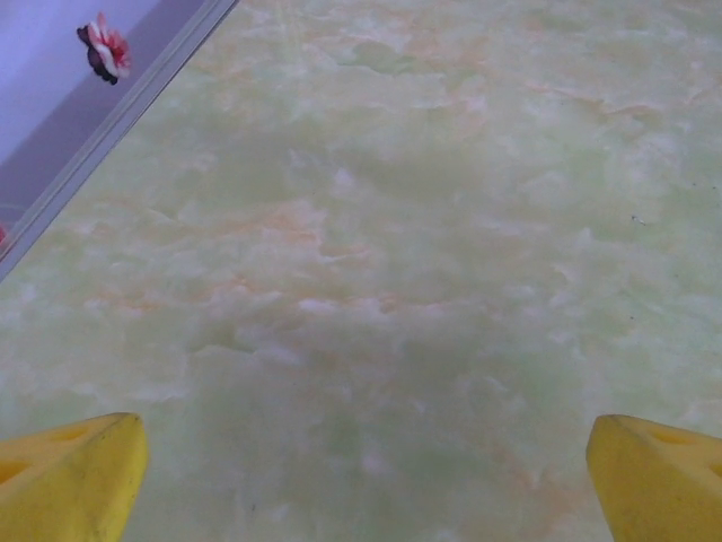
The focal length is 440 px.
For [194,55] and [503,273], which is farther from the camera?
[194,55]

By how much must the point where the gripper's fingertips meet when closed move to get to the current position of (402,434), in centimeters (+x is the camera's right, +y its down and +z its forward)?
(1.4, 2.9, 6.5)

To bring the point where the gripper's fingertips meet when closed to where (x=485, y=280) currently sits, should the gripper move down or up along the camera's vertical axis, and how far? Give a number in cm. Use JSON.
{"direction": "up", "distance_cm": 2.6}

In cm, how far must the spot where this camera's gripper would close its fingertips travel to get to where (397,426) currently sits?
7.3

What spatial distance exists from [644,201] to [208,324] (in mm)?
205

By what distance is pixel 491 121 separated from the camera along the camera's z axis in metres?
0.24

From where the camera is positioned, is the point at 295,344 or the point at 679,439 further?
the point at 295,344

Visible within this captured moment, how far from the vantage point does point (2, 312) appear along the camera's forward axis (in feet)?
0.65

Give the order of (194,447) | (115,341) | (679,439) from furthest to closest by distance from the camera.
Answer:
(115,341) → (194,447) → (679,439)

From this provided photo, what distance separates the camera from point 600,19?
0.28 m

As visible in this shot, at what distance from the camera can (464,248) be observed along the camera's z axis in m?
0.20

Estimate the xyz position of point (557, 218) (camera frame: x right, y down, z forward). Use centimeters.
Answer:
(9.0, -2.4, 20.3)

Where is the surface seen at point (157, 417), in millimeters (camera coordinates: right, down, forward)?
(-78, 56, 169)

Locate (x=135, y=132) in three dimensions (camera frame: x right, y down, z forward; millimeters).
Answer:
(-129, -79, 252)

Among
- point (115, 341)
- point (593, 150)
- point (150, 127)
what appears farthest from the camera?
point (150, 127)

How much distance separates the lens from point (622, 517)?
8.3 centimetres

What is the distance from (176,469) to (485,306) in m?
0.13

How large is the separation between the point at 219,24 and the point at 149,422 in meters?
0.27

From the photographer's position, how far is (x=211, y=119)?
253 millimetres

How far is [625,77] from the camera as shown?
0.813 ft

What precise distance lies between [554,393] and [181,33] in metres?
0.35

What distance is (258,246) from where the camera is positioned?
20.6 centimetres

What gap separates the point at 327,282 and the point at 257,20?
0.21m

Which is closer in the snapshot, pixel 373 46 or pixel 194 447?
pixel 194 447

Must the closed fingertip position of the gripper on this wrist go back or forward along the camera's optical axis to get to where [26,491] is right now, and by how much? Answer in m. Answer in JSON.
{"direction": "back", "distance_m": 0.032}

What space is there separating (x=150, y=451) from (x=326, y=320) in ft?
0.27

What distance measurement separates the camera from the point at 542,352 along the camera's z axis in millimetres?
172
